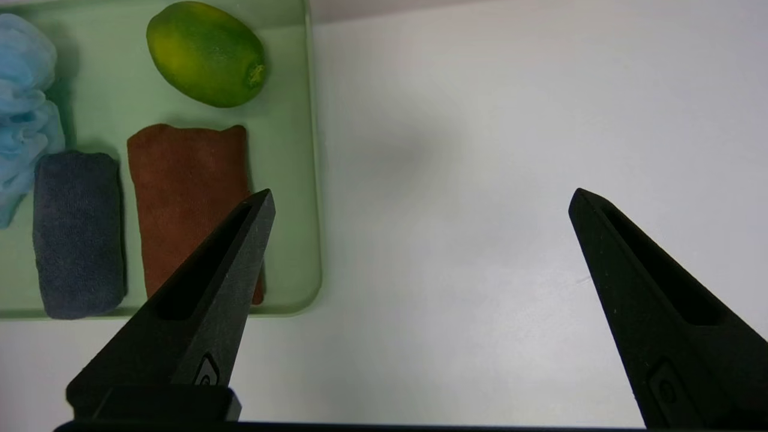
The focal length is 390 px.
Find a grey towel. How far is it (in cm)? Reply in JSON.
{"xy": [78, 234], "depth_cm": 28.8}
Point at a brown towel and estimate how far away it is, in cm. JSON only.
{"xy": [179, 180], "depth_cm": 26.9}
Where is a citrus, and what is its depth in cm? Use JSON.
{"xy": [206, 53], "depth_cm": 25.1}
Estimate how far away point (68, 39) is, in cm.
33.8
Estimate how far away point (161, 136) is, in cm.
27.1
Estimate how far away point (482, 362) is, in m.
0.299
